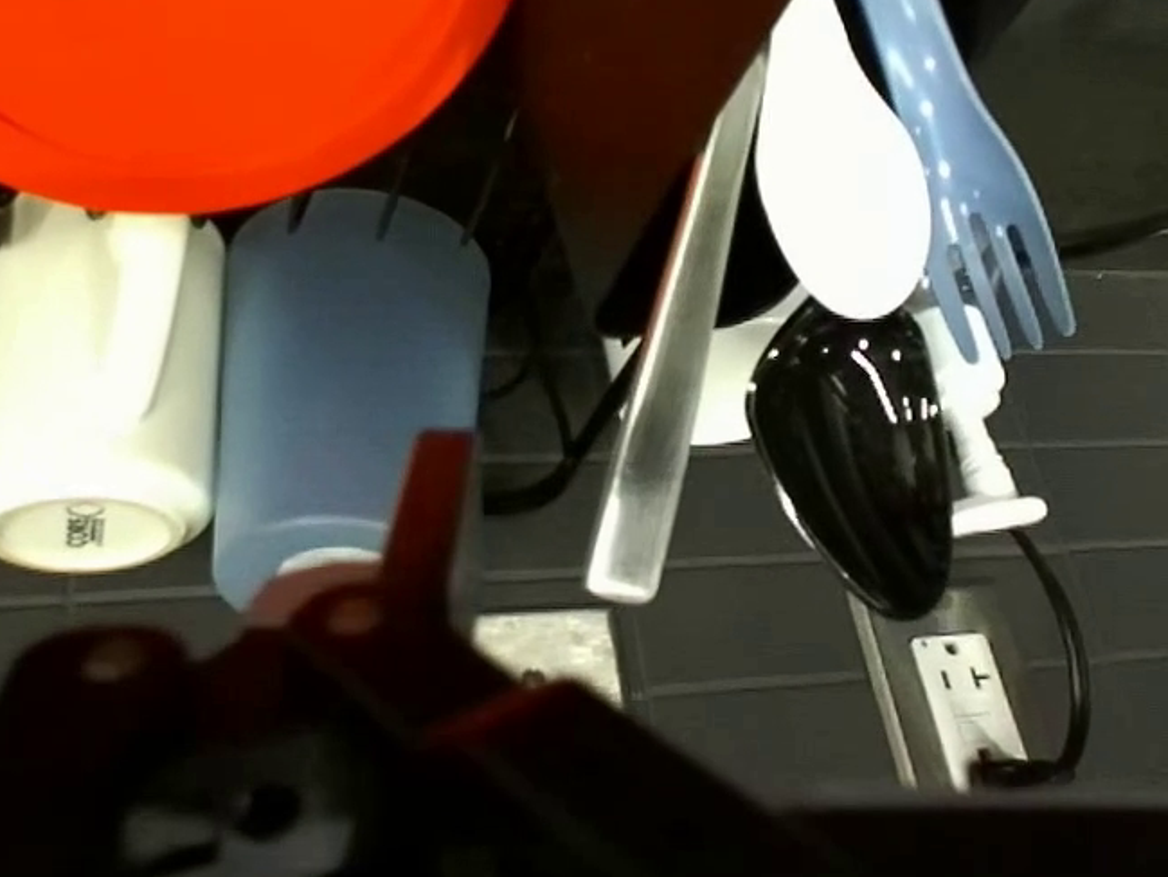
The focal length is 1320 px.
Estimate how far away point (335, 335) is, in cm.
38.9
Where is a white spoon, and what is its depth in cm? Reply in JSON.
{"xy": [835, 157], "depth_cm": 26.4}
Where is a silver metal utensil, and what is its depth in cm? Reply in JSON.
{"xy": [675, 346], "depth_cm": 25.7}
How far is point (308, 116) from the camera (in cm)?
33.2
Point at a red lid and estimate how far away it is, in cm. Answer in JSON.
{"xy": [171, 0], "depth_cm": 30.0}
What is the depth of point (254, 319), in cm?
39.7
